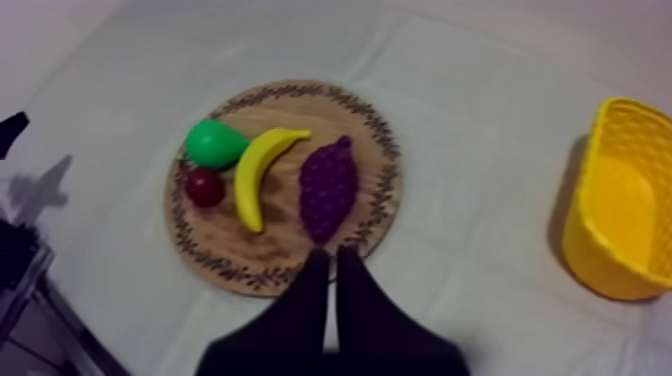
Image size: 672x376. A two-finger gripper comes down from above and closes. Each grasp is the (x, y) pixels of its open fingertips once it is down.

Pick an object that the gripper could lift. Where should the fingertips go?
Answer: [[227, 185], [278, 196]]

